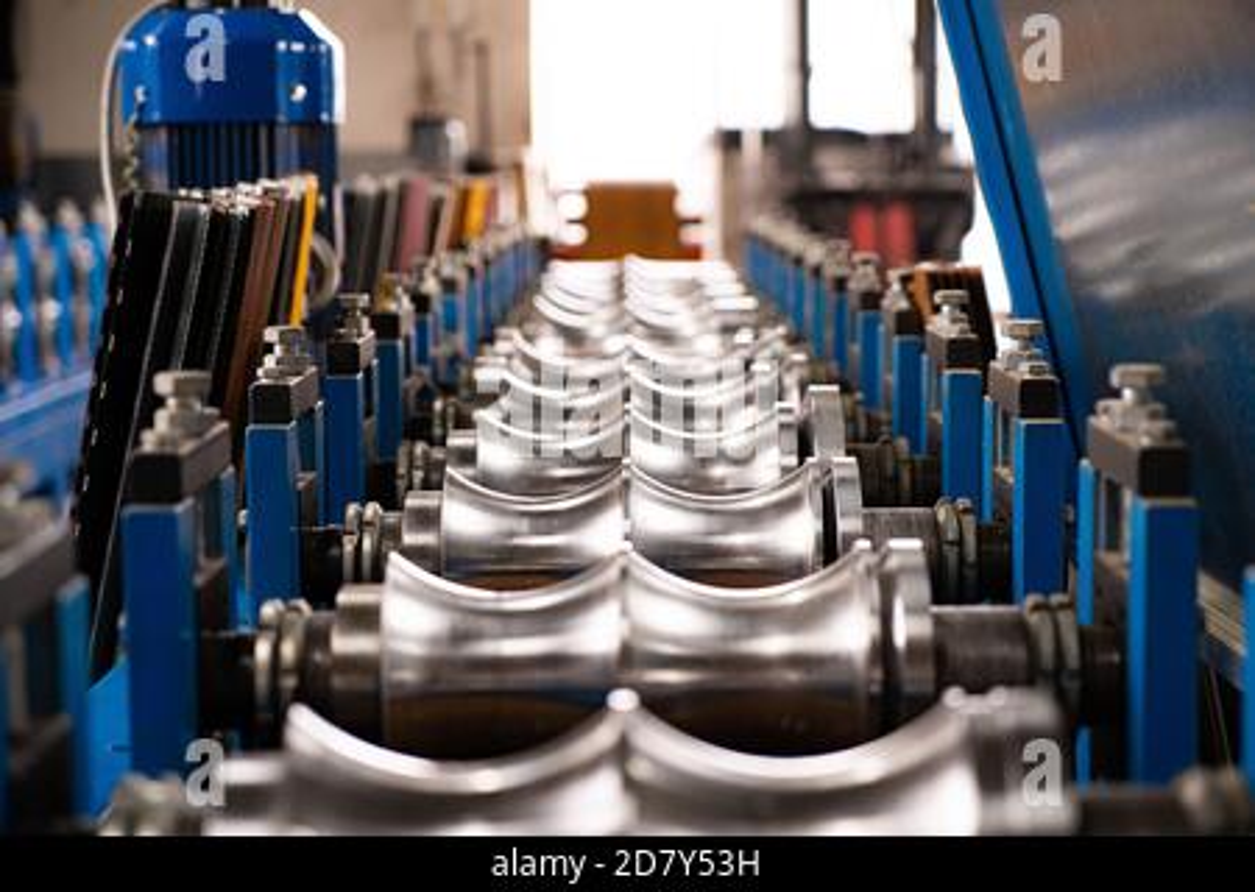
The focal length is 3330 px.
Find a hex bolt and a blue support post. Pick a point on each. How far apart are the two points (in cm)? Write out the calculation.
Hex bolt: pixel (179, 408), depth ≈ 168.6 cm
Blue support post: pixel (1164, 639), depth ≈ 160.7 cm
Difference across the image ≈ 49.8 cm
Depth difference = 168.6 - 160.7 = 7.9 cm
Total distance = sqrt(difference across the image^2 + depth difference^2) = sqrt(49.8^2 + 7.9^2) = 50.4 cm
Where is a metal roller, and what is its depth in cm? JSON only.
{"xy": [634, 784], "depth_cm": 142.4}
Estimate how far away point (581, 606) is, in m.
1.618
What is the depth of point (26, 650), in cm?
139.4
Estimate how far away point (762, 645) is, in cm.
161.1
